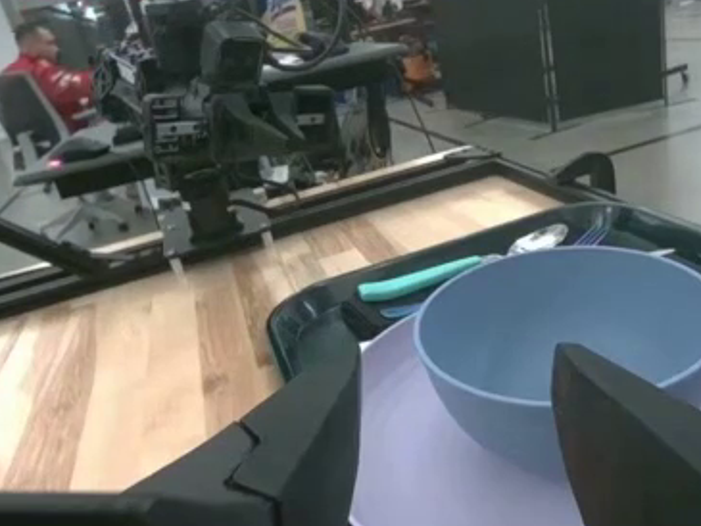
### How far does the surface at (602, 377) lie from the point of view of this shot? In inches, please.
3.4 in

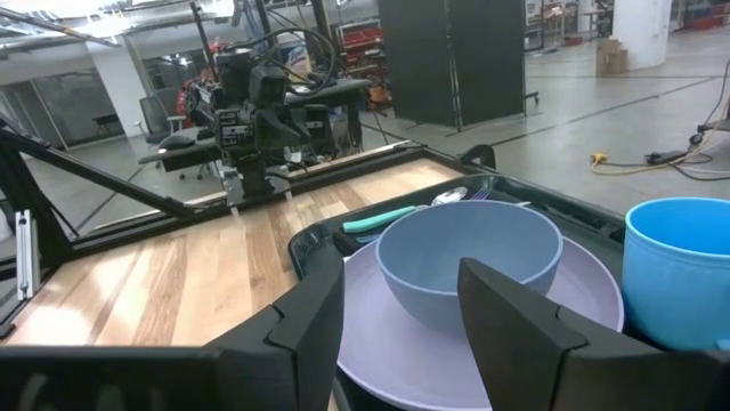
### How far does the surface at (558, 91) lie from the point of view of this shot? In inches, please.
183.7 in

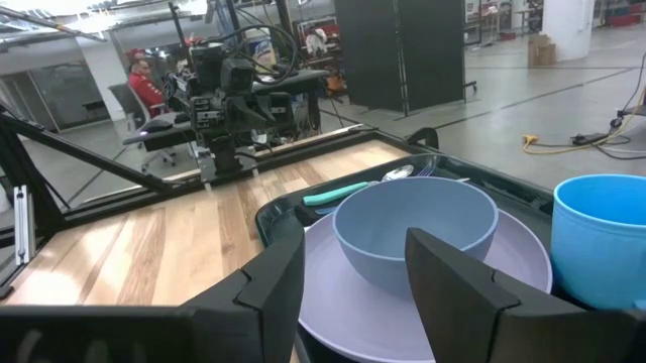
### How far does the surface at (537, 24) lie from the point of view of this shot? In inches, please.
189.0 in

